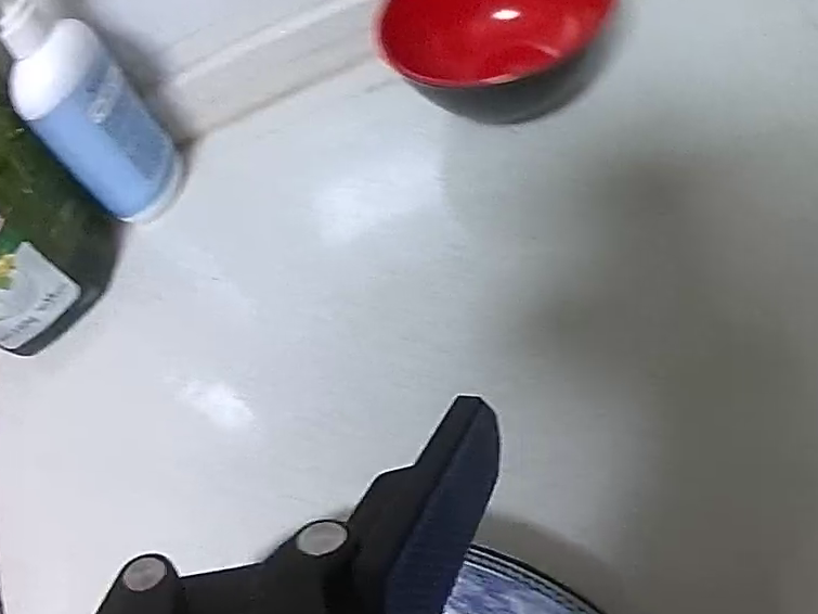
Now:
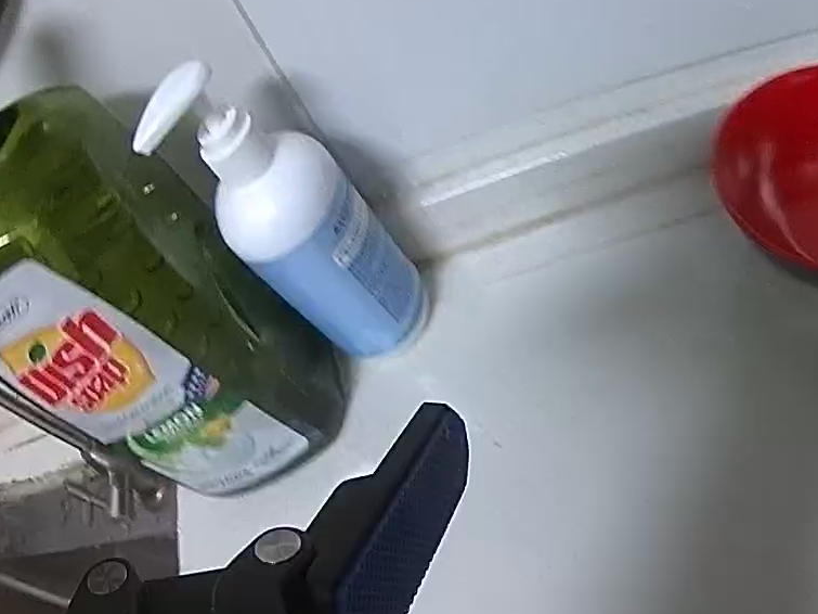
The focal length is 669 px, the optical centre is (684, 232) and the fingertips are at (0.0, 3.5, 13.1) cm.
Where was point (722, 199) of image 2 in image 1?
[396, 58]
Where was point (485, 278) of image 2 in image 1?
[232, 147]
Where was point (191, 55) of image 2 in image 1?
out of view
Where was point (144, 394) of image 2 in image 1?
out of view
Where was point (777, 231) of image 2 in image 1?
[449, 82]
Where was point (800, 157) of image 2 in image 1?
[467, 16]
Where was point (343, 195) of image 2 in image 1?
[100, 65]
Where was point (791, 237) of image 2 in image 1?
[463, 86]
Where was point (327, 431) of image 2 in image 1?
[99, 285]
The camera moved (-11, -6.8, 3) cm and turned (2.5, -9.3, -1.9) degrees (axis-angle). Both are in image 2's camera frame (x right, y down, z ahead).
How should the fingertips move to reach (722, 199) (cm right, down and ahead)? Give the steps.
Match in image 1: (396, 58)
Lens distortion: too large to triangulate
Depth by eye ≈ 28.2 cm
Right of the camera = (x − centre x) × depth ÷ focal length = (722 − 684) × 28.2 ÷ 669 = 1.6 cm
Down from the camera = (y − centre y) × depth ÷ focal length = (199 − 232) × 28.2 ÷ 669 = -1.4 cm
Offset = (right, down, depth) − fingertips = (1.6, -1.4, 28.2) − (0.0, 3.5, 13.1) = (1.6, -4.9, 15.1) cm
Would the fingertips close on that exact spot? no
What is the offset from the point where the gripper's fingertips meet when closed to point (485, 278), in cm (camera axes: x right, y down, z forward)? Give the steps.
Match in image 1: (232, 147)
Lens distortion: too large to triangulate
Depth by eye ≈ 34.7 cm
Right of the camera ≈ -10.7 cm
Down from the camera ≈ 2.5 cm
Offset = (right, down, depth) − fingertips = (-10.7, 2.5, 34.7) − (0.0, 3.5, 13.1) = (-10.7, -1.0, 21.6) cm
Would the fingertips close on that exact spot? no
